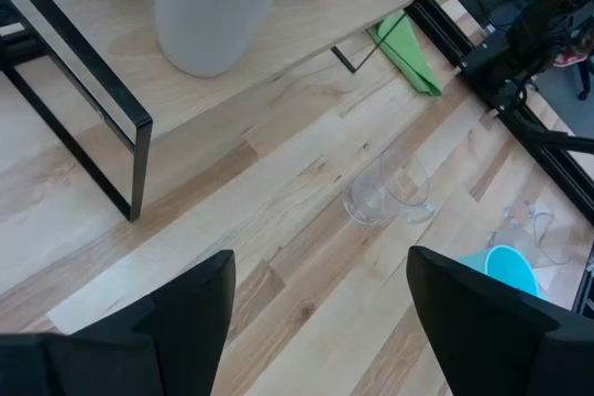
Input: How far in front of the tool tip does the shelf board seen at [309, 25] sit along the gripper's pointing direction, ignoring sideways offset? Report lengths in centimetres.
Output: Looks like 28.1cm.
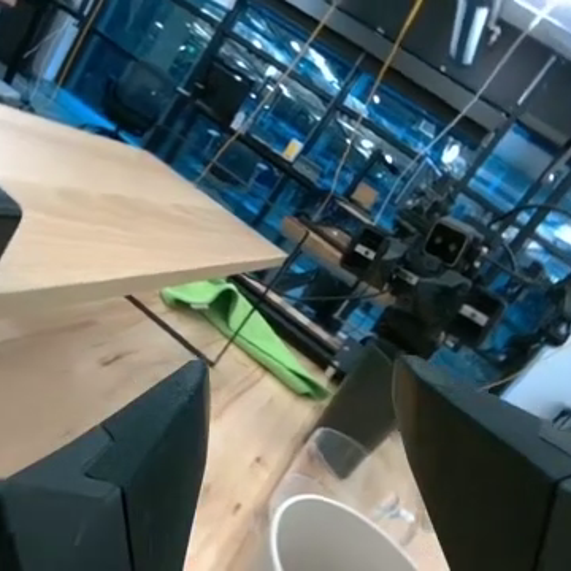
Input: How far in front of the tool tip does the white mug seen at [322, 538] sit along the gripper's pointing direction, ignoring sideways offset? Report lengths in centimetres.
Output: Looks like 7.6cm.
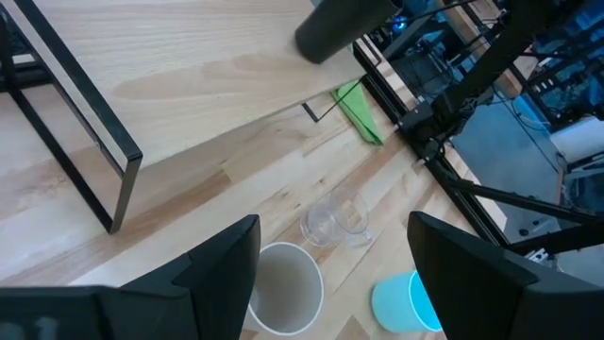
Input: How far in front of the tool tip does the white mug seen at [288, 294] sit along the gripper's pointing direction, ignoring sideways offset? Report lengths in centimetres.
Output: Looks like 19.0cm.
